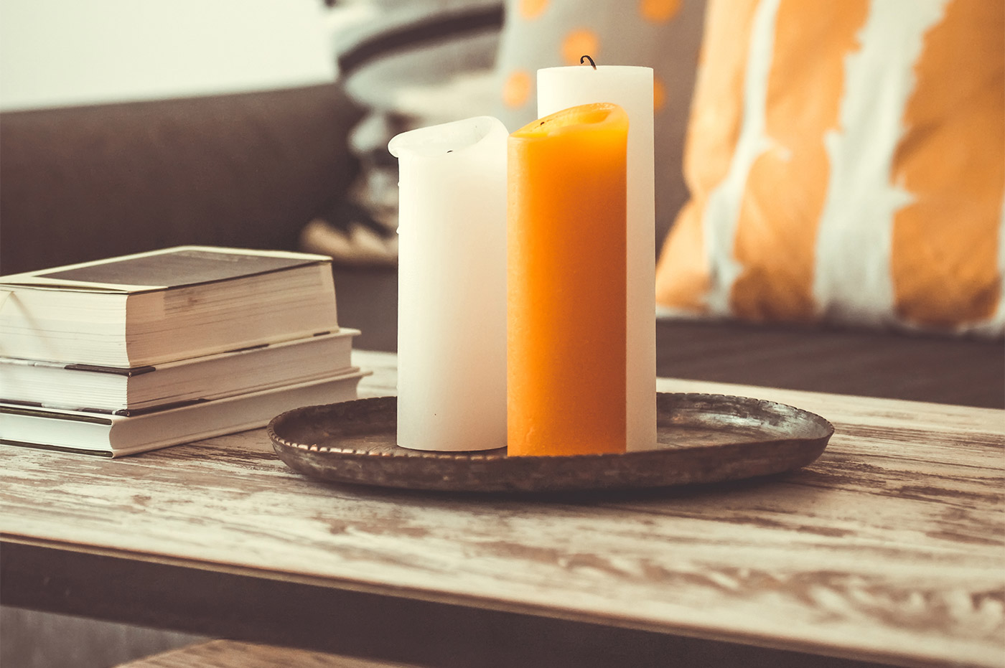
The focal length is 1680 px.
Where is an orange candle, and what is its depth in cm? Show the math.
Location: (567, 284)
Edge pixels: (564, 453), (573, 107)
Size in the image = √((573 − 564)² + (453 − 107)²) = 346 px
Physical size ≈ 19.9 cm
Distance = focal length × physical size ÷ size in the image = 1680 × 19.9 ÷ 346 = 96.6 cm
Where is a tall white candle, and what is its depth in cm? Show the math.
Location: (637, 218)
Edge pixels: (601, 67), (655, 441)
Size in the image = √((655 − 601)² + (441 − 67)²) = 378 px
Physical size ≈ 22.7 cm
Distance = focal length × physical size ÷ size in the image = 1680 × 22.7 ÷ 378 = 100.9 cm
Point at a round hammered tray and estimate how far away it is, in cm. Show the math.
Location: (670, 461)
Edge pixels: (276, 453), (823, 445)
Size in the image = √((823 − 276)² + (453 − 445)²) = 547 px
Physical size ≈ 31.5 cm
Distance = focal length × physical size ÷ size in the image = 1680 × 31.5 ÷ 547 = 96.7 cm
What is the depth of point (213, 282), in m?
1.12
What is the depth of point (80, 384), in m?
1.09
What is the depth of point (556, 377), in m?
0.97
